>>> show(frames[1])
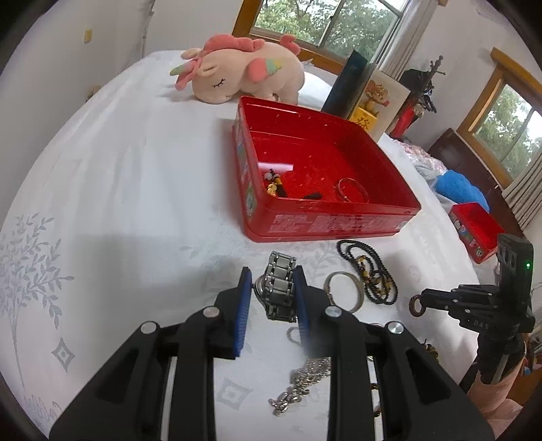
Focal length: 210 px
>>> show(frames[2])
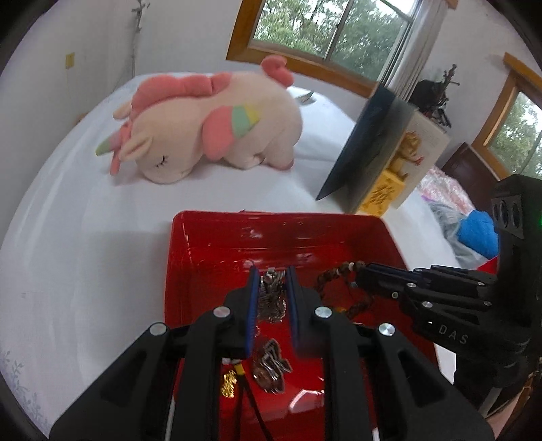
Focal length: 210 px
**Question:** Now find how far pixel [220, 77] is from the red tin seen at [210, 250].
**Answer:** 22.2 cm

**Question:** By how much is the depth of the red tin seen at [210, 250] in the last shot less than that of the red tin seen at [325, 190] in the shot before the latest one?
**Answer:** 7.4 cm

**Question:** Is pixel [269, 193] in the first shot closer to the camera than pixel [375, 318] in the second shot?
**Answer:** yes

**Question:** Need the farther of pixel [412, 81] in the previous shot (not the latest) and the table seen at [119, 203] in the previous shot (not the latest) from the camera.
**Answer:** pixel [412, 81] in the previous shot (not the latest)

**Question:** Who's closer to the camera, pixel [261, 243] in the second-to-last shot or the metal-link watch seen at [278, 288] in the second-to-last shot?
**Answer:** the metal-link watch seen at [278, 288] in the second-to-last shot

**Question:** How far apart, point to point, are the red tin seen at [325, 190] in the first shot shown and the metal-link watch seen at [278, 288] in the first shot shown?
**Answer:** 22.2 cm

